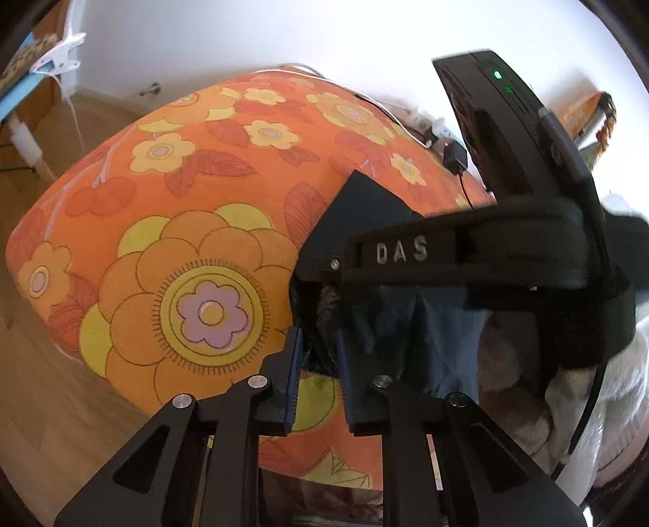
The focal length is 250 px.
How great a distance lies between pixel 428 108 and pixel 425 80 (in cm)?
7.1

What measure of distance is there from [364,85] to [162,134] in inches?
18.39

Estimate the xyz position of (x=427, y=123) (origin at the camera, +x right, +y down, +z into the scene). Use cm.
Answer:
(23.1, -31.4, 43.1)

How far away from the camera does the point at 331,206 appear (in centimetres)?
21.0

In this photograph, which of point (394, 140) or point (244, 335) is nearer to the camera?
point (244, 335)

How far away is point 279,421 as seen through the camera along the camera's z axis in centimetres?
6.5

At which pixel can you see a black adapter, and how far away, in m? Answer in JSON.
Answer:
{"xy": [454, 158], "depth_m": 0.400}

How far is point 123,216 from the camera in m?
0.138

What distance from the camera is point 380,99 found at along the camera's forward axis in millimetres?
466

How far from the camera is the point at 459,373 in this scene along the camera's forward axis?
16.3 centimetres

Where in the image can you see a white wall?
(202, 36)

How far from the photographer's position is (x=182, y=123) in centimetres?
20.7

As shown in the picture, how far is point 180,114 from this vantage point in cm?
21.3

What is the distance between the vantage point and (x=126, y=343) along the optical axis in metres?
0.105

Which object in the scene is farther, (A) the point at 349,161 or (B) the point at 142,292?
(A) the point at 349,161

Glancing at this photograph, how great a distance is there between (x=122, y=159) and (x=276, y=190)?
0.152m

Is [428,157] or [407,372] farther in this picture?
[428,157]

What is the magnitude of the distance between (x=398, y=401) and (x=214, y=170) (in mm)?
210

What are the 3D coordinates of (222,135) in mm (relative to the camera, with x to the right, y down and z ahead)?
(-99, -138, 216)
